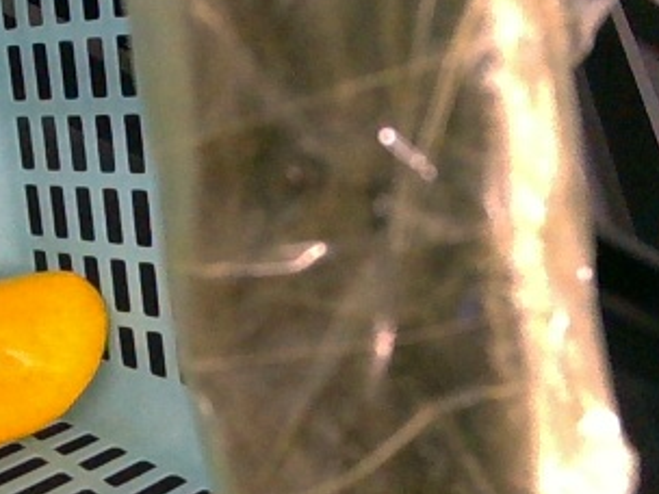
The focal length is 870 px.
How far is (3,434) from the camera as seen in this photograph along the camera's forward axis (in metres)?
0.290

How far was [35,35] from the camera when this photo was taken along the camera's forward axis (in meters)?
0.314

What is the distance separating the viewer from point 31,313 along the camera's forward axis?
0.297 meters

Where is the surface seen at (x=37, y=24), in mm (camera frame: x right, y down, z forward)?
(-108, -83, 315)

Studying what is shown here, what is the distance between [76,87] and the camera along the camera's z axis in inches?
12.38

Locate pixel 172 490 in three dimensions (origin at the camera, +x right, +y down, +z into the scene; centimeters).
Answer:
(-5.4, 8.3, 28.8)

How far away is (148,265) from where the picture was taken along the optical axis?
0.310 meters

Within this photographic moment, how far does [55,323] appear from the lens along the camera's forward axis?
0.988ft

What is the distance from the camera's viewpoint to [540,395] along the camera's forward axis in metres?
0.069

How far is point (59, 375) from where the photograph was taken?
300 millimetres

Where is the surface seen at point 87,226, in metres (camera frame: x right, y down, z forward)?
(-0.091, -0.008, 0.318)

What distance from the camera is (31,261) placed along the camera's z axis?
33.3 cm
